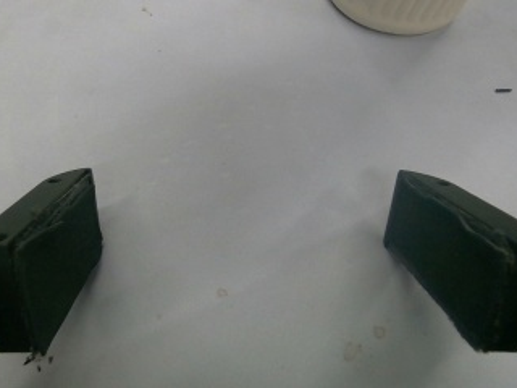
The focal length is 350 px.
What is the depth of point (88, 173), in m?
0.088
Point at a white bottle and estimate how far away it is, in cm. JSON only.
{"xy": [396, 16], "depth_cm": 13.5}
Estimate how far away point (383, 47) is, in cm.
13.4
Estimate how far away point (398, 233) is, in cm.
8.8
